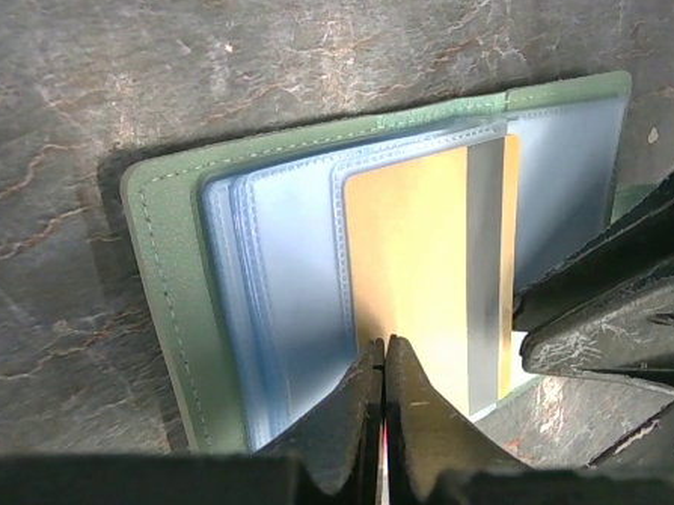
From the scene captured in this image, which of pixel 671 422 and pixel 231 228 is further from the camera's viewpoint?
pixel 671 422

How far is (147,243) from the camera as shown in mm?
113

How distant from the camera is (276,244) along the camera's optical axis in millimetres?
127

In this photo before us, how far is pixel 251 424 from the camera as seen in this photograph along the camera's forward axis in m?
0.137

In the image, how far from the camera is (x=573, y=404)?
0.238 m

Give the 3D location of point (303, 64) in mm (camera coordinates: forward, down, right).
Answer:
(127, -39, -7)

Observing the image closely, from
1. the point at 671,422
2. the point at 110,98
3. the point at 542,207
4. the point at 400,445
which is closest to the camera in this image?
the point at 400,445

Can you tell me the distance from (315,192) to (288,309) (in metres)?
0.027

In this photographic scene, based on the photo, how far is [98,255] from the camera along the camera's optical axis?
0.372ft

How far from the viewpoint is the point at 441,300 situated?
160 mm

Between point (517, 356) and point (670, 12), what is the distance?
13.4 centimetres

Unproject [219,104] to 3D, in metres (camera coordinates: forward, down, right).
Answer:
(0.119, -0.029, -0.023)

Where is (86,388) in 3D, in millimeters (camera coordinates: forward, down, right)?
(118, 27, -49)

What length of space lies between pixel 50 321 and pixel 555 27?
151mm

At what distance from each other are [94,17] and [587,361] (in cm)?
14.2

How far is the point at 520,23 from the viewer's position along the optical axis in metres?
0.160

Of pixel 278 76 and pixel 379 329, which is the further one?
pixel 379 329

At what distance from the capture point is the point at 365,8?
0.432 feet

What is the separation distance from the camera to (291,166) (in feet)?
0.408

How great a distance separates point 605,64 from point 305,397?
14.2 centimetres

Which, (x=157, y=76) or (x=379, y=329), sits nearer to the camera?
(x=157, y=76)

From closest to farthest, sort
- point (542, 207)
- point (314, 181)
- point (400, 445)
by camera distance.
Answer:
point (400, 445) → point (314, 181) → point (542, 207)
